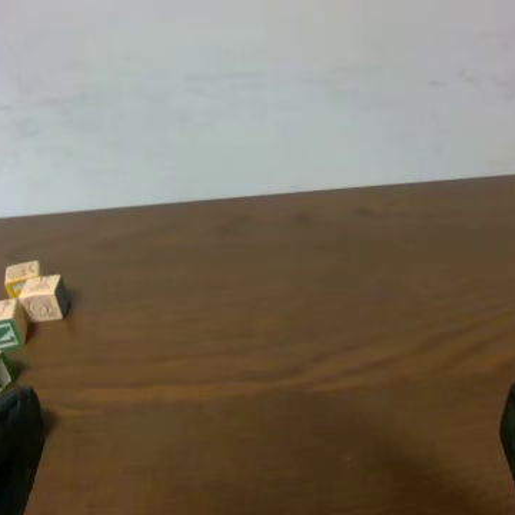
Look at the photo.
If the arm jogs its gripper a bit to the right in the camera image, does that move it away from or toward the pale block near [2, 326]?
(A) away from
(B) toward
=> (A) away from
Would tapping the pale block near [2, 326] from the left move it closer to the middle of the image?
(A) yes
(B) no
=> (A) yes
